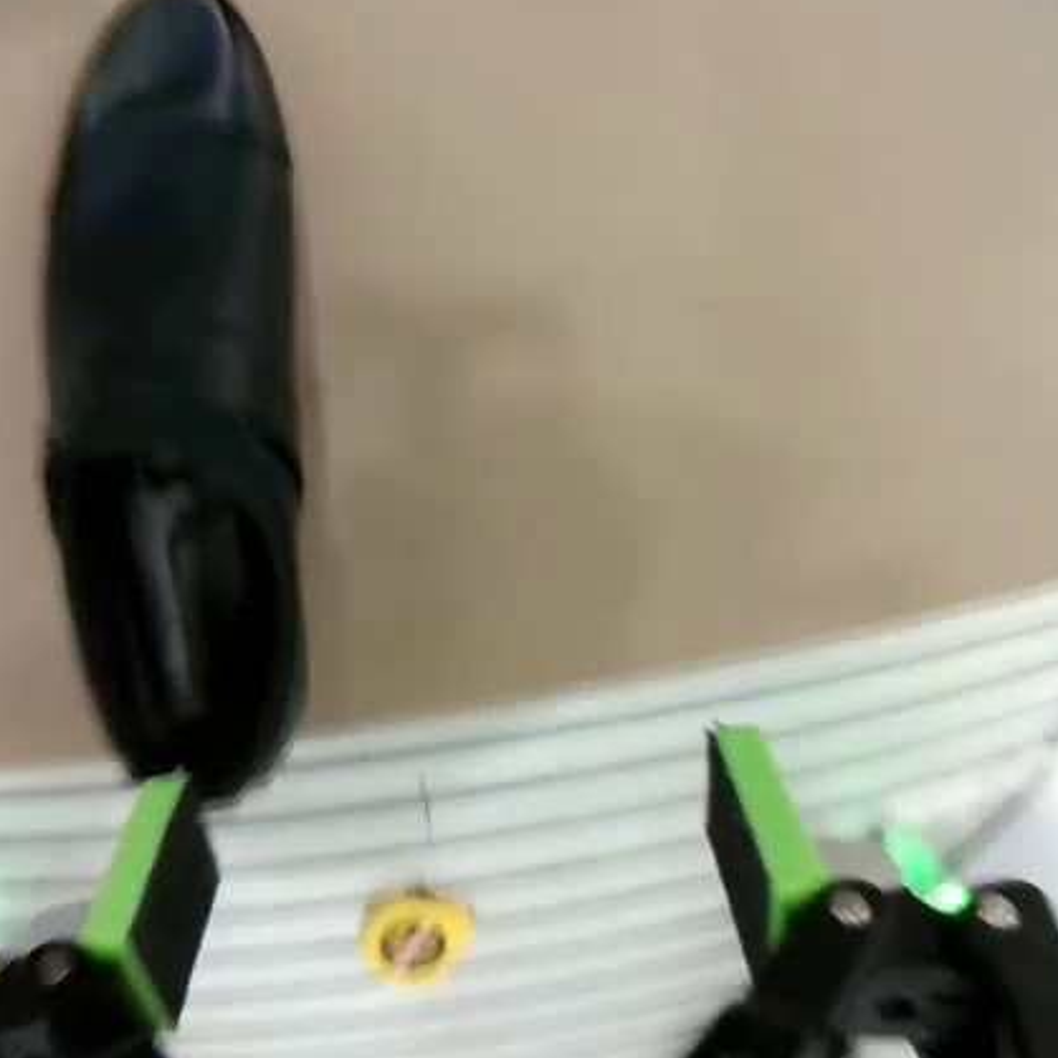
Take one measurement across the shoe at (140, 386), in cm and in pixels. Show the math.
Real size ≈ 7.3 cm
Edge pixels: (50, 388), (293, 384)
Size in pixels = sqrt((293 - 50)^2 + (388 - 384)^2) = 243 px
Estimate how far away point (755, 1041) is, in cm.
7.5
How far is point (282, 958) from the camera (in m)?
0.51
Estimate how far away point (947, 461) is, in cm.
36.6
